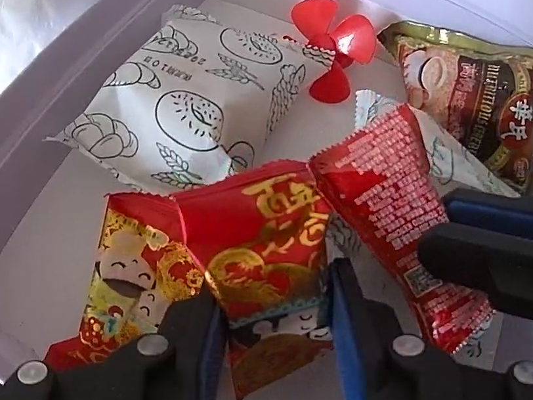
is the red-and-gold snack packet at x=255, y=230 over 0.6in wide Yes.
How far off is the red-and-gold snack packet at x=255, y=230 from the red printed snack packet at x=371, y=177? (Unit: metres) About 0.034m.
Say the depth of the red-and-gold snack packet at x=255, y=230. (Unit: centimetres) About 9.8cm.
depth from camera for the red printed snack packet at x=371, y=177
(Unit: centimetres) About 10.6cm.
